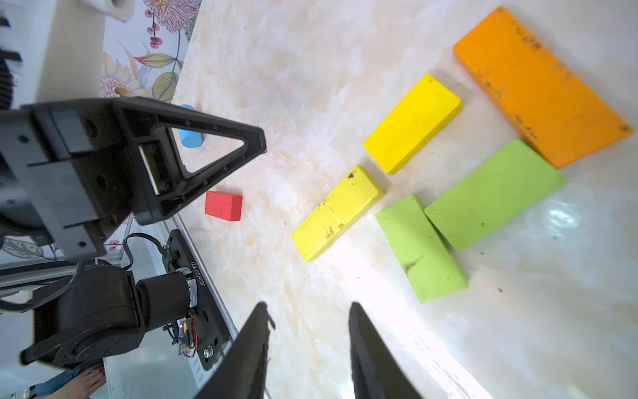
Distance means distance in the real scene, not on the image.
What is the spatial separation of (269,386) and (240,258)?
5.11 inches

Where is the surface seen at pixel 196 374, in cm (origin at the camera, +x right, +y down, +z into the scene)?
(-16.7, 24.4, 32.0)

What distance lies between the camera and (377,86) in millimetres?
182

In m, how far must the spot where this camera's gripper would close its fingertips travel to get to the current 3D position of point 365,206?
0.09

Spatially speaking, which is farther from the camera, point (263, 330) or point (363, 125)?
point (363, 125)

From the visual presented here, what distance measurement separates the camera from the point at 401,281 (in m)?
0.16

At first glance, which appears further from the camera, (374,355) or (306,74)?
(306,74)

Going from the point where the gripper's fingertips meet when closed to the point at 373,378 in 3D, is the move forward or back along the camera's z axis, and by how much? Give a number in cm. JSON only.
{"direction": "back", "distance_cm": 3.3}

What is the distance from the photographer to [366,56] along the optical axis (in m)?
0.19

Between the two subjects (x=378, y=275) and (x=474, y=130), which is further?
(x=378, y=275)

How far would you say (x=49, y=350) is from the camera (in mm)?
200

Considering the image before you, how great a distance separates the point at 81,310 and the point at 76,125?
0.753 feet

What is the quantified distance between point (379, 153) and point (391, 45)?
0.09 meters

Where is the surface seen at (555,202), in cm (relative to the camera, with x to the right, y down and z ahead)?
(13.1, 0.5, 12.0)

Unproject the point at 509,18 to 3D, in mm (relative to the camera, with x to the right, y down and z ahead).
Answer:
(111, -91, 125)

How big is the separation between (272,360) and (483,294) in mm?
207

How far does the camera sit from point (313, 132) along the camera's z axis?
0.22 meters

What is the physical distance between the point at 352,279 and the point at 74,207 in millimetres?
173

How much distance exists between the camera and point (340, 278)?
0.634 feet

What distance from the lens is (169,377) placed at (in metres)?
0.37

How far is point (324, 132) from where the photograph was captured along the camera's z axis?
21.1 cm

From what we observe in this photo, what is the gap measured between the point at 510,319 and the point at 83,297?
0.35 meters

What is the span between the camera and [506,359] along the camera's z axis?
128 mm

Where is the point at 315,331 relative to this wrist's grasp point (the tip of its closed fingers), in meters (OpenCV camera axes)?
(0.002, 0.068, 0.110)

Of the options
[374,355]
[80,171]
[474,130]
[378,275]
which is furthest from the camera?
[378,275]

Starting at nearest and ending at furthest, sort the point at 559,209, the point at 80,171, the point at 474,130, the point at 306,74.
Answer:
the point at 80,171 < the point at 559,209 < the point at 474,130 < the point at 306,74

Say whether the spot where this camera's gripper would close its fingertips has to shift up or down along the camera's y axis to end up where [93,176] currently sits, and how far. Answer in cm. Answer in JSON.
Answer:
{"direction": "up", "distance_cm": 5.7}
